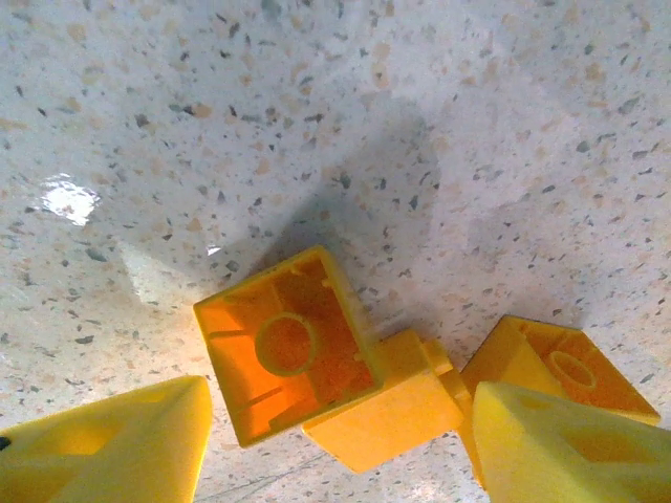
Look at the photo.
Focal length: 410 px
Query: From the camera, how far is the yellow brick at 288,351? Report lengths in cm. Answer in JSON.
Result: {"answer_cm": 9.5}
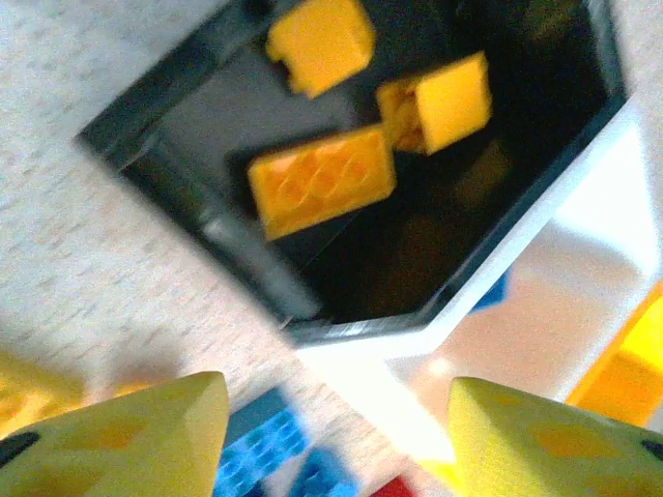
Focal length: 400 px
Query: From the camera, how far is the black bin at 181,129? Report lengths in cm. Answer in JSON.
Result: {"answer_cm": 16.4}
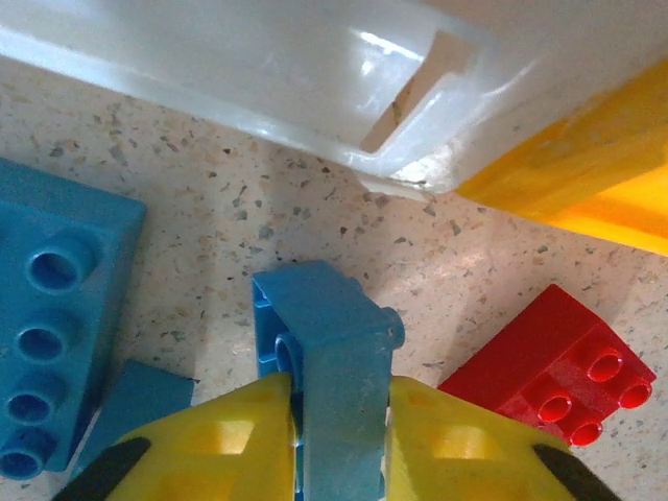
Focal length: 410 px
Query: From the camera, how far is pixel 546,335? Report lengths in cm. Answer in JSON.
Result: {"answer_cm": 10.8}
